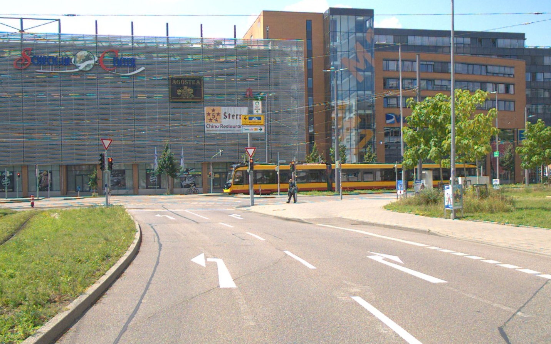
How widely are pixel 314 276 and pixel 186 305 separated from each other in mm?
3165

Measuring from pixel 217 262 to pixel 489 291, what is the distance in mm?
5574

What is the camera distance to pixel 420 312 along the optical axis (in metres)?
7.45

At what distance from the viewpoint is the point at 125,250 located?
13.2 metres

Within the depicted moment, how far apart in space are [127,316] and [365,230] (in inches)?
578

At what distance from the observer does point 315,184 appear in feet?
244

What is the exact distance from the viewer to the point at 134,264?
478 inches

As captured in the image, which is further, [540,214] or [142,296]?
[540,214]

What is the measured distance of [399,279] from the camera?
1009 centimetres

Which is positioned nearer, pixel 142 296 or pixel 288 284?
pixel 142 296

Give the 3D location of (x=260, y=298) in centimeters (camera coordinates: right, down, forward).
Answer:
(-21, 165, 847)

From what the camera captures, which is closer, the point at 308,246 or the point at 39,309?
the point at 39,309

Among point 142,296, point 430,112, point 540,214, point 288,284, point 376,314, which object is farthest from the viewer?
point 430,112

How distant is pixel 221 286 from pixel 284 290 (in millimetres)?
1009

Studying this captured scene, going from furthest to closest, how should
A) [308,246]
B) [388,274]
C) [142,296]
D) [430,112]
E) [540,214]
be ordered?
[430,112] → [540,214] → [308,246] → [388,274] → [142,296]

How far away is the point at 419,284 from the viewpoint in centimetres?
963

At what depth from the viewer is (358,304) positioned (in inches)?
313

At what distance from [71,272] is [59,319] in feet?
11.1

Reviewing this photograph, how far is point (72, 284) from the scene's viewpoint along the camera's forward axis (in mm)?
8420

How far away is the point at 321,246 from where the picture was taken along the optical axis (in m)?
15.9

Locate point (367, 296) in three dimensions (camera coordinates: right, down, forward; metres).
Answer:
(1.28, 1.64, 8.60)

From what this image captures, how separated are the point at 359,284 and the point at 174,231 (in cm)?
1280

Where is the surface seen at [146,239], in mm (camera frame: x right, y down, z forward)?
(-3758, 1869, 18129)
